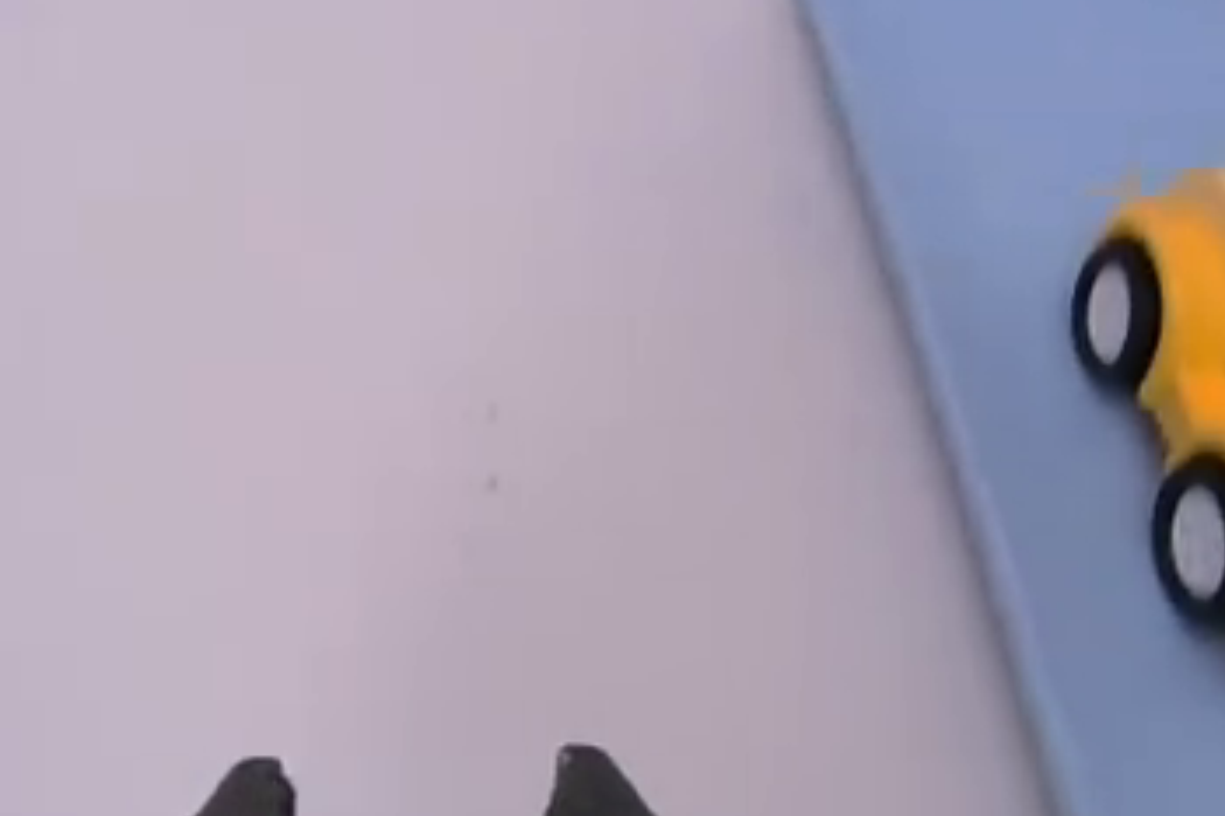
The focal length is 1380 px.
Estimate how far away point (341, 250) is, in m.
0.290
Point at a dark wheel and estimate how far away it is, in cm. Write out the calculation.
Pixel: (1209, 544)
Endpoints: (1209, 453), (1209, 625)
Apparent size = 625 - 453 = 172 px
True size: about 2.7 cm
Distance from the camera = focal length * true size / apparent size = 1380 * 2.7 / 172 = 21.7 cm
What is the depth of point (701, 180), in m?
0.301
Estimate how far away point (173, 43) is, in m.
0.336
